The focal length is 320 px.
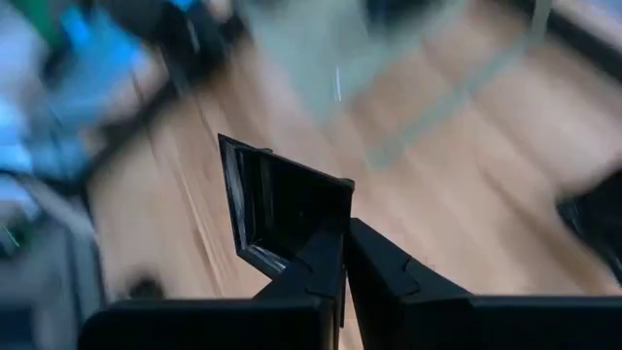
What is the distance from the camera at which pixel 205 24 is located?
524 millimetres

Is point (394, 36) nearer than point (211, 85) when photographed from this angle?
Yes

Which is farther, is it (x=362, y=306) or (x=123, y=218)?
(x=123, y=218)

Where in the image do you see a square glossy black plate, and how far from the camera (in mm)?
[283, 208], 123 mm

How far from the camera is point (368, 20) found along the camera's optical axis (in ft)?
1.379

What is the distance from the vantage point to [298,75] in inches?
17.87

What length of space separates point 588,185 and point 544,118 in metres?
0.072

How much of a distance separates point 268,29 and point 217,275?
15.12 inches

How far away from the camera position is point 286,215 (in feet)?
0.405

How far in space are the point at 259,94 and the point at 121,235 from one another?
351 millimetres

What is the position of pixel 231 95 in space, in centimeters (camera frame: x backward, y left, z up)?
(-50.7, 13.8, 13.1)

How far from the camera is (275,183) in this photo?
0.396 feet

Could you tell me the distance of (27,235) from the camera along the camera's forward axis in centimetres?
67.5

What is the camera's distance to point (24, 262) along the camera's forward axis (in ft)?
2.197

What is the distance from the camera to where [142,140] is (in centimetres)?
58.9

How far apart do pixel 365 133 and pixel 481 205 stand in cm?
15.1

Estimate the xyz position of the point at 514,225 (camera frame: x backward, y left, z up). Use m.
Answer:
(-0.295, -0.186, -0.045)

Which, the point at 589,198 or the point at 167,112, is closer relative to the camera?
the point at 589,198
